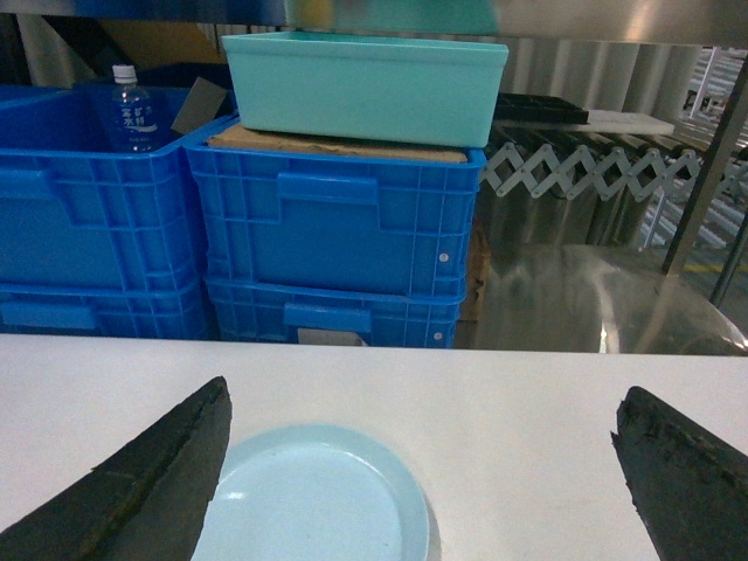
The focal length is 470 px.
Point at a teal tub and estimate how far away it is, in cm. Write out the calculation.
Pixel: (364, 84)
Endpoints: (231, 80), (497, 96)
Size in the image = √((497 − 231)² + (96 − 80)²) = 266 px
Physical size ≈ 30.2 cm
Depth = focal length × physical size ÷ size in the image = 470 × 30.2 ÷ 266 = 53.4 cm
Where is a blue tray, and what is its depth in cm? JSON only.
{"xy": [314, 498], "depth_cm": 36.9}
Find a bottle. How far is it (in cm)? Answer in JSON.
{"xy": [132, 106], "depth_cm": 74.2}
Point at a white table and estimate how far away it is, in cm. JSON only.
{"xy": [526, 399], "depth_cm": 48.0}
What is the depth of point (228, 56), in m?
0.529
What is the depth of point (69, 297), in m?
0.532
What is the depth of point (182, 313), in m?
0.547
